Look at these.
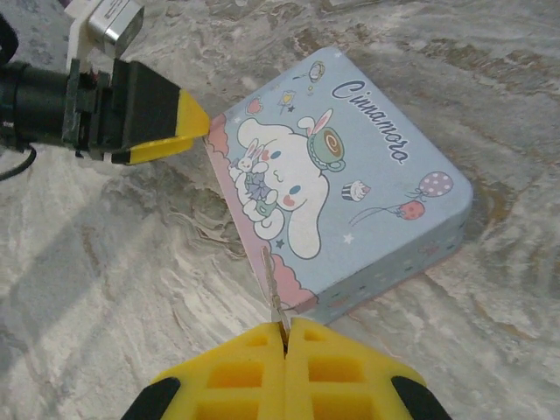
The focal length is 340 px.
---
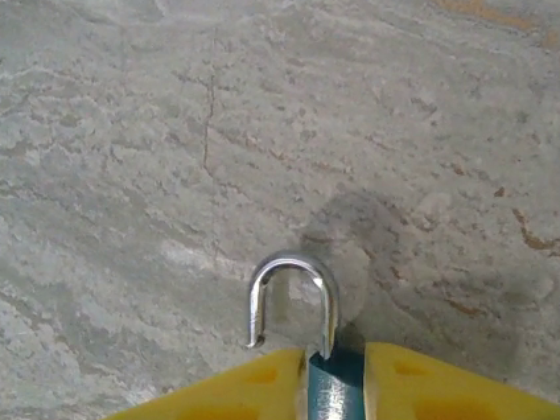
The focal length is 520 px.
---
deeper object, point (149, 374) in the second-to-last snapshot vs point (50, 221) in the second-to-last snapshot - point (50, 221) in the second-to-last snapshot
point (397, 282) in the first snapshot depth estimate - 0.235 metres
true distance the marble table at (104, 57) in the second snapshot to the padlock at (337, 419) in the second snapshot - 0.101 metres
